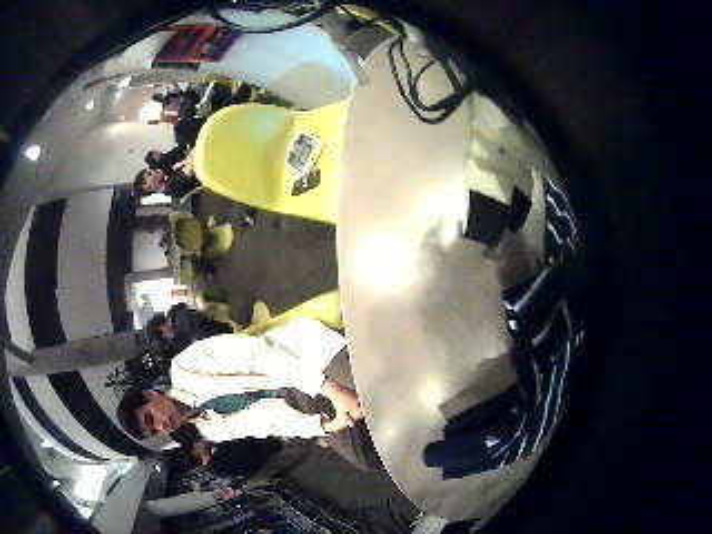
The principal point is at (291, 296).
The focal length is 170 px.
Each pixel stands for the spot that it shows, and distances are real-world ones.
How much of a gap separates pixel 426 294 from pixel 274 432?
73.8cm

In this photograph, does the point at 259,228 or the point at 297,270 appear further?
the point at 259,228

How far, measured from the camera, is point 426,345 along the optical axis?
0.13m

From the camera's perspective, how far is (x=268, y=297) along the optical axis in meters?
1.86

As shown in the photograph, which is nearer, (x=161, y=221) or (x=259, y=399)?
(x=259, y=399)

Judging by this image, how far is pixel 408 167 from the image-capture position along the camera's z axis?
0.11 metres

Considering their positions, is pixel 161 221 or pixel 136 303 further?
pixel 136 303

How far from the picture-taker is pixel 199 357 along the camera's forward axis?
0.55 m

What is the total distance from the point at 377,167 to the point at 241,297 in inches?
95.17

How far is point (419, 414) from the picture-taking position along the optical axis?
0.421ft

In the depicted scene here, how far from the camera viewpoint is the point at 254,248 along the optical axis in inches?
75.75

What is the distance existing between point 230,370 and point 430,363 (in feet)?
1.89

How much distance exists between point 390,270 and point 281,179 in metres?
0.80

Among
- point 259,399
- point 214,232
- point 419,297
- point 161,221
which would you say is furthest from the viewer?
point 161,221

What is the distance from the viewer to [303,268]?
138.6 centimetres

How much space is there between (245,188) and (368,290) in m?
0.69

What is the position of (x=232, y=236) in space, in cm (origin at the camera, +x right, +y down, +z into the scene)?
(-87.1, -90.5, 238.3)

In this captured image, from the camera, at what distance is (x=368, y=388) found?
180 mm

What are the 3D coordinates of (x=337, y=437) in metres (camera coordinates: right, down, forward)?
(0.170, 0.509, 0.472)

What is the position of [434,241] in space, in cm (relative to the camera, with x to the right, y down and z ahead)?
(12.6, -4.8, 11.1)

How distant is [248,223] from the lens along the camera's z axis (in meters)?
1.92

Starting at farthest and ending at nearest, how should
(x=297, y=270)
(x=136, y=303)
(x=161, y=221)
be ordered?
(x=136, y=303)
(x=161, y=221)
(x=297, y=270)

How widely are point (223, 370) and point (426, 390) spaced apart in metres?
0.58
